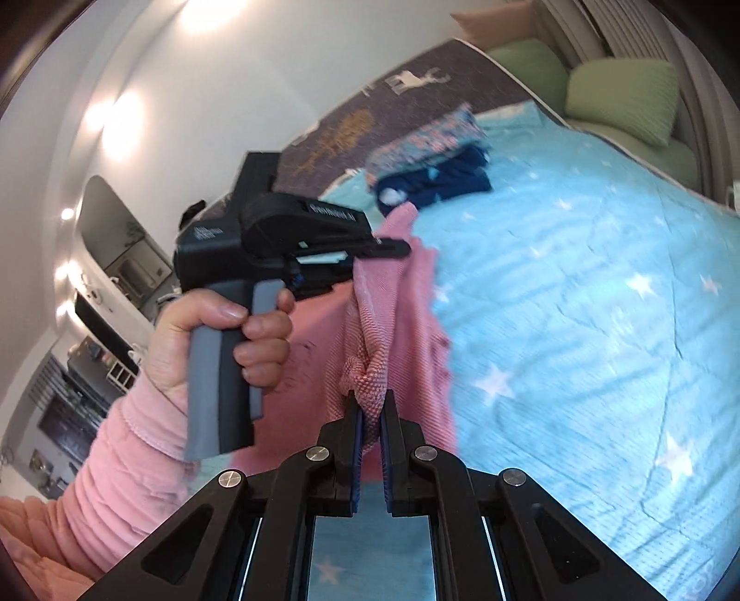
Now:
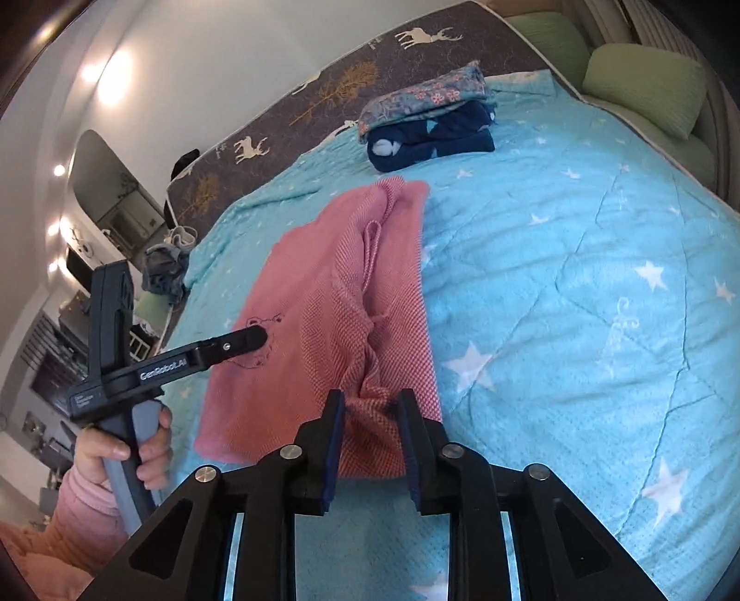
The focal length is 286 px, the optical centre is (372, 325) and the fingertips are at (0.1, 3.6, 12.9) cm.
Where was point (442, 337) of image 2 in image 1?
[466, 362]
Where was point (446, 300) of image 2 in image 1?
[467, 332]
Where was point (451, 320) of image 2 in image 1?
[472, 347]
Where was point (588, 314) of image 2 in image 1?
[588, 327]
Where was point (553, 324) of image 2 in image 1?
[560, 340]
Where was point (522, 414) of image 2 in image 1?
[543, 415]
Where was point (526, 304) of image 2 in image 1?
[535, 326]
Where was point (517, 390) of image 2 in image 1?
[537, 396]
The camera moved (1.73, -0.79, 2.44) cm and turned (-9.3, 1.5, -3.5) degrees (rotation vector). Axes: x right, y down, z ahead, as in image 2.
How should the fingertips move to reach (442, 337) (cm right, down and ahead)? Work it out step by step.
In image 1: (466, 362)
Lens distortion: too large to triangulate
Depth ≈ 15.9 cm
Right of the camera = (x - centre x) * depth / focal length = (442 - 372) * 15.9 / 286 = 3.9 cm
Down from the camera = (y - centre y) * depth / focal length = (337 - 325) * 15.9 / 286 = 0.7 cm
From the fingertips = (right, down, depth) - fingertips = (3.9, 0.7, 15.9) - (0.1, 3.6, 12.9) = (3.8, -2.9, 3.0) cm
Between the fingers? no
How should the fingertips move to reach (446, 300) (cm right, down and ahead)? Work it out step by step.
In image 1: (467, 332)
Lens distortion: too large to triangulate
Depth ≈ 17.5 cm
Right of the camera ≈ 4.7 cm
Down from the camera ≈ -1.5 cm
From the fingertips = (right, down, depth) - fingertips = (4.7, -1.5, 17.5) - (0.1, 3.6, 12.9) = (4.6, -5.1, 4.6) cm
Between the fingers? no
